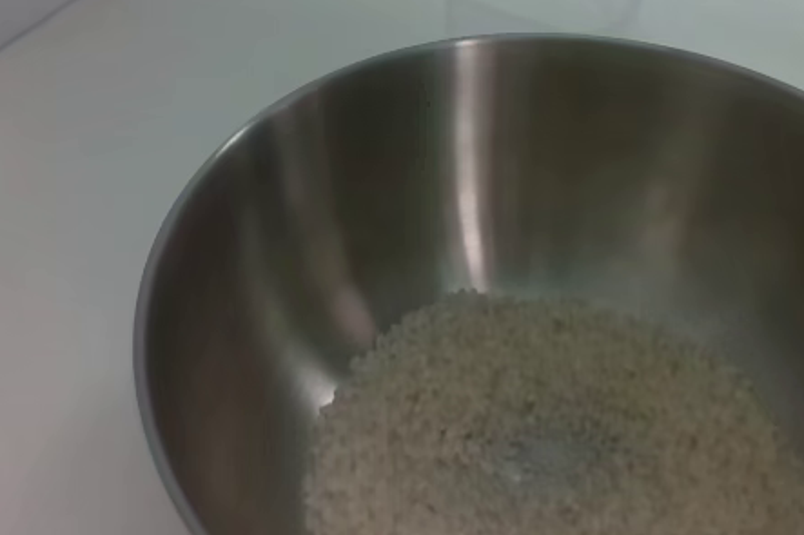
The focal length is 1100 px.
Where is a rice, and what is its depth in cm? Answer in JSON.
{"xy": [568, 474], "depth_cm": 32.9}
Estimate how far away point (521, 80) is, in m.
0.36
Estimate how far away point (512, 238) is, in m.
0.38
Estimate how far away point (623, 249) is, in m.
0.37
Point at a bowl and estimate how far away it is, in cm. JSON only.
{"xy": [280, 202], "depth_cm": 33.0}
